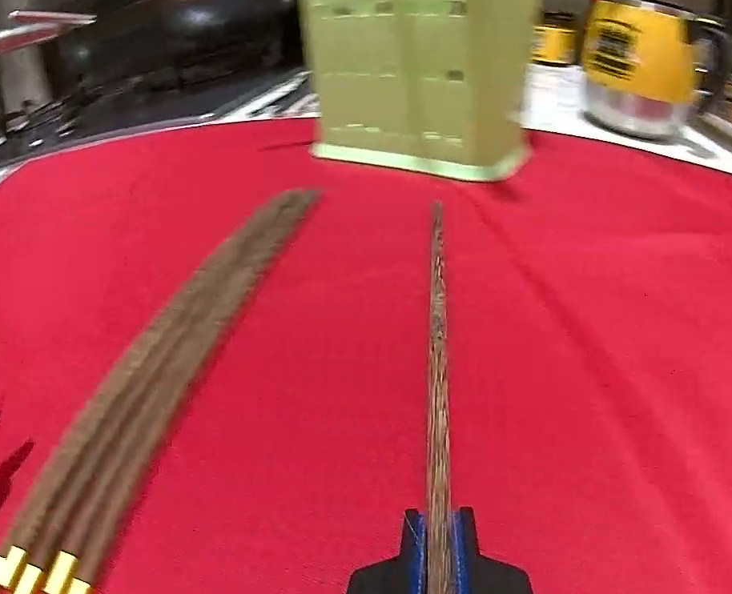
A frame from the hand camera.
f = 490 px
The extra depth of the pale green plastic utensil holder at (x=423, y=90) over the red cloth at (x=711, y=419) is 13.8 cm.
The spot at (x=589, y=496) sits 12.5 cm from the camera.
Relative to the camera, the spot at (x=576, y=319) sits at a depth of 18.8 cm.
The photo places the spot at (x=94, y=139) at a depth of 52.4 cm.
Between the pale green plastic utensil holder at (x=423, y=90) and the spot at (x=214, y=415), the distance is 21.7 cm.
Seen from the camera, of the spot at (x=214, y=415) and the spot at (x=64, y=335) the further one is the spot at (x=64, y=335).
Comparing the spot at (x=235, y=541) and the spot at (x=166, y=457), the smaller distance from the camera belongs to the spot at (x=235, y=541).
